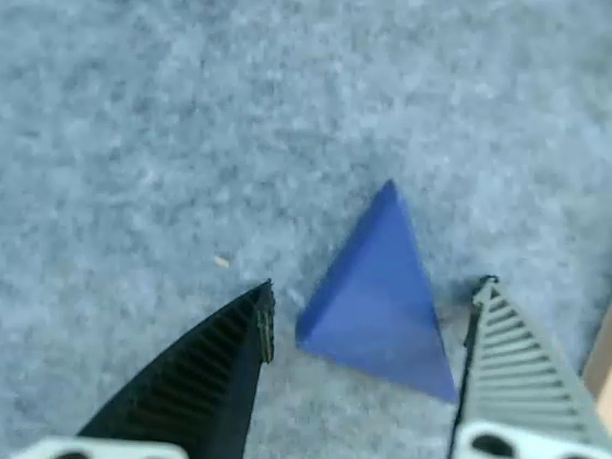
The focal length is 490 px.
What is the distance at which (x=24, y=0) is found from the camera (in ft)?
0.288

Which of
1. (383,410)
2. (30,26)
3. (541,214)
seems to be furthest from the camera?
(383,410)

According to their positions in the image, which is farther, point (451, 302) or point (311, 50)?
point (451, 302)

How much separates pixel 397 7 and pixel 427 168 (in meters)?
0.033

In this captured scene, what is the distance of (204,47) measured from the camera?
0.092m

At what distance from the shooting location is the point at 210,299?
0.396ft

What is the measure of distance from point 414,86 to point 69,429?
0.133 m

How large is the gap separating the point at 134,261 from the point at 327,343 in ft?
0.162

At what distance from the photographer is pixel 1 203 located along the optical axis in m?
0.107

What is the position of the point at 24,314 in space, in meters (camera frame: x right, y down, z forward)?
(-0.069, 0.021, 0.122)

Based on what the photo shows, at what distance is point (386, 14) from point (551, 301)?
8.1 cm

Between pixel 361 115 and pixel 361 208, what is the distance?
0.069 ft

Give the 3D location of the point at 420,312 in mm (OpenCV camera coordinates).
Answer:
(26, 19, 113)

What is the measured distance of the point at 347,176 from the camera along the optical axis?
0.105 metres

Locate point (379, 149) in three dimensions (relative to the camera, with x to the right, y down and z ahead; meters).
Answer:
(0.015, -0.017, 0.103)

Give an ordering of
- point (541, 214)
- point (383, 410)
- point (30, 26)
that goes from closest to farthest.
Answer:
point (30, 26), point (541, 214), point (383, 410)

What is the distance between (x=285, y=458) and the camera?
0.498 ft

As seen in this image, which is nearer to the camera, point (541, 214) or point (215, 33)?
point (215, 33)

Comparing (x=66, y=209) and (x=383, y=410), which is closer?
(x=66, y=209)

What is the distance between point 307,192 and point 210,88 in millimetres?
29

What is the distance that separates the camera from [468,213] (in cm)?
11.1

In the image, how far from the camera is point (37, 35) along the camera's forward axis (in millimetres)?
91

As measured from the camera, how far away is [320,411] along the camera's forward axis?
5.57 inches
